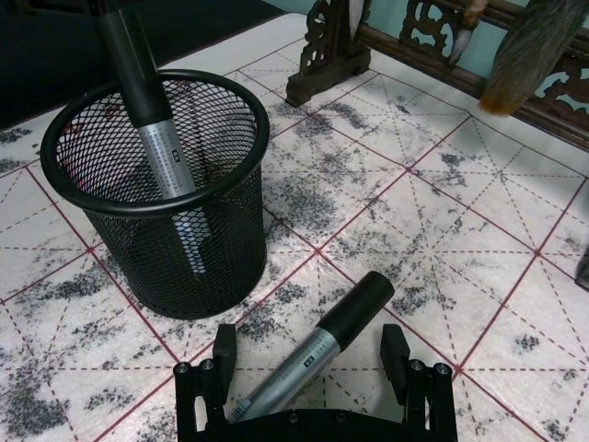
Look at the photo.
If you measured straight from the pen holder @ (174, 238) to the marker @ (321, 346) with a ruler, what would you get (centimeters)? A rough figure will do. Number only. 9
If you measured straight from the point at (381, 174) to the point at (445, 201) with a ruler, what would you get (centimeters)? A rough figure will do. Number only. 5
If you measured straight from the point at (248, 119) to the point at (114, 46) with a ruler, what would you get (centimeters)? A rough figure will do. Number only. 6
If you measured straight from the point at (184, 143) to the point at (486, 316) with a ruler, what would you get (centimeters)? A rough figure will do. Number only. 20
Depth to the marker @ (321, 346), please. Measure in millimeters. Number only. 176
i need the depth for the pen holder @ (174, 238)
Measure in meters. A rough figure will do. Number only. 0.14
